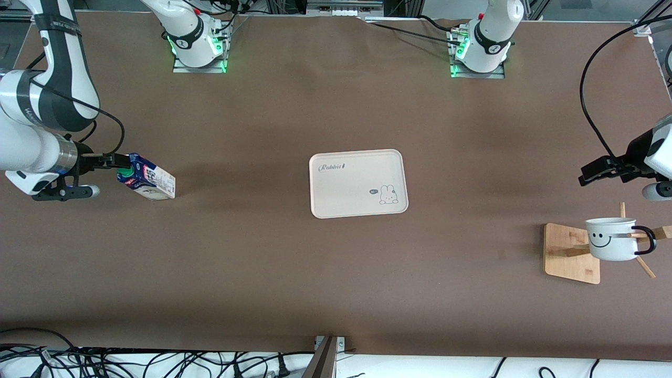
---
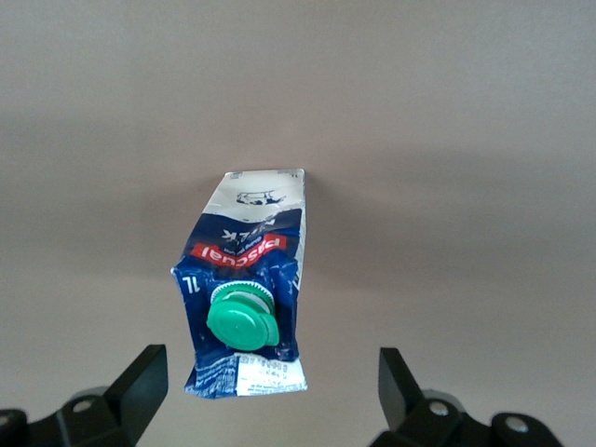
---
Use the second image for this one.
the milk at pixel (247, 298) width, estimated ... 2.3 inches.
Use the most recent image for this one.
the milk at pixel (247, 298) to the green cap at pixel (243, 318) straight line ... 0.3 inches.
